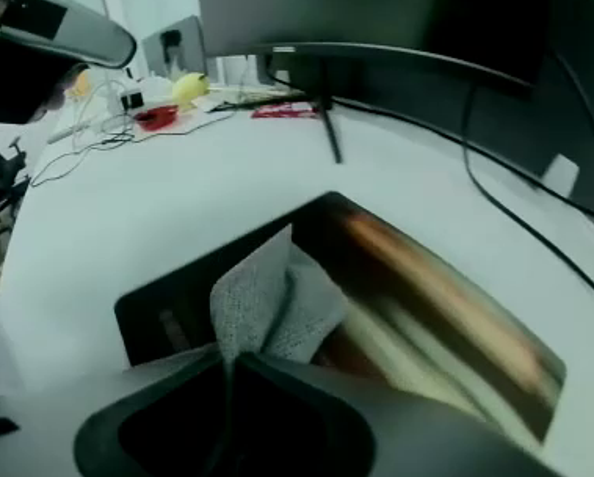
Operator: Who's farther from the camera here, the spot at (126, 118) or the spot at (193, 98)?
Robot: That would be the spot at (193, 98).
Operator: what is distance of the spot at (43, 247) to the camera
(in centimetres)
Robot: About 15.4 cm from the camera.
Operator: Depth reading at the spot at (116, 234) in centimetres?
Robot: Close to 17.5 cm.
